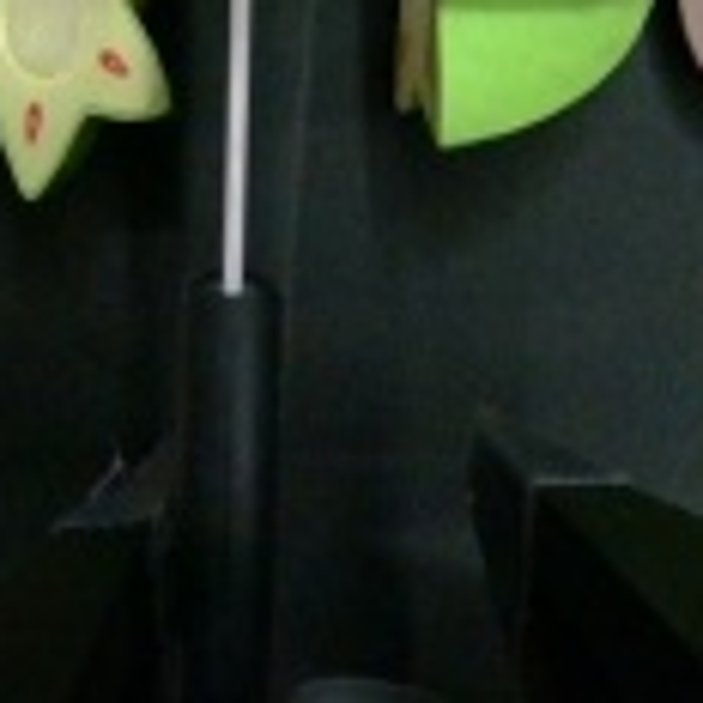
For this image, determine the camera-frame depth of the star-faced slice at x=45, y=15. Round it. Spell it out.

seventeen centimetres

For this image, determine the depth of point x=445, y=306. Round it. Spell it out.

nineteen centimetres

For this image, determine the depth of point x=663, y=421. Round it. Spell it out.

nineteen centimetres

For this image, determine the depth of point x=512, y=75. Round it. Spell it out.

sixteen centimetres

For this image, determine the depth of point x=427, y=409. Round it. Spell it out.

nineteen centimetres

